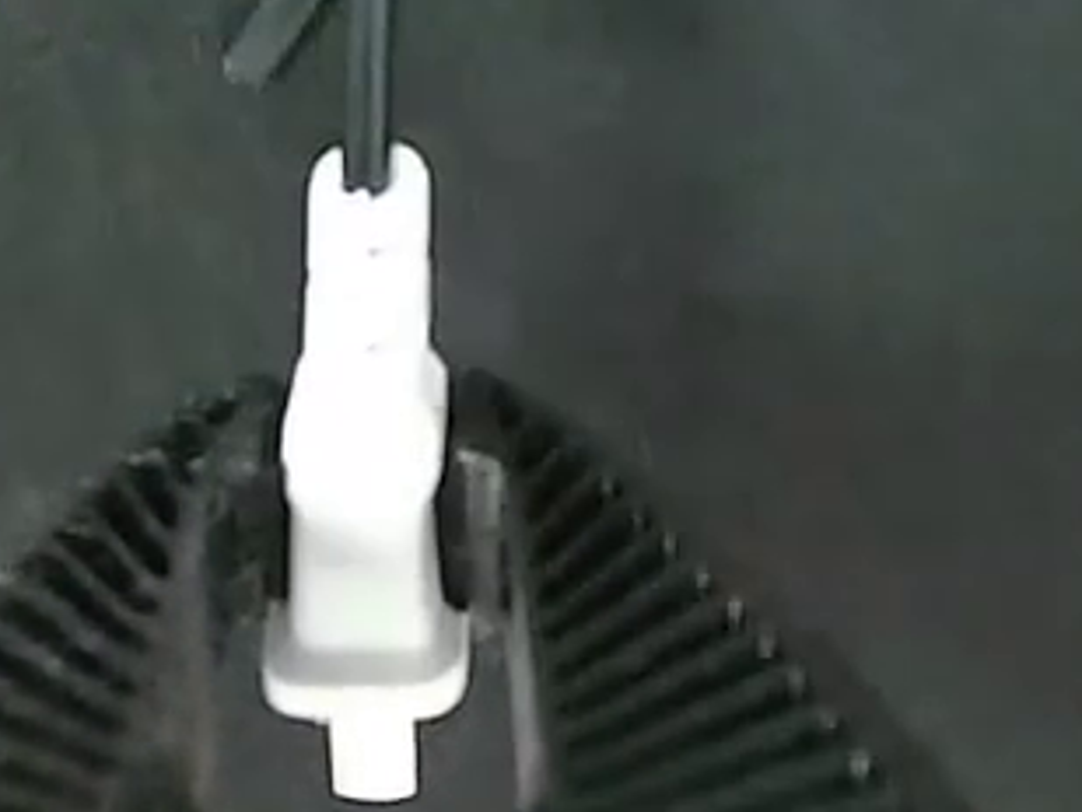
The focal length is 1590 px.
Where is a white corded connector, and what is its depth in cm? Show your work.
Position in the image: (365, 656)
Edges: (365, 194), (365, 799)
Apparent size = 799 - 194 = 605 px
Real size ≈ 4.8 cm
Depth = focal length × real size / apparent size = 1590 × 4.8 / 605 = 12.6 cm
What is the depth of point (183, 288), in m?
0.148
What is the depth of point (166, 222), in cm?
14.5
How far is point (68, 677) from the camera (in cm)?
9.7
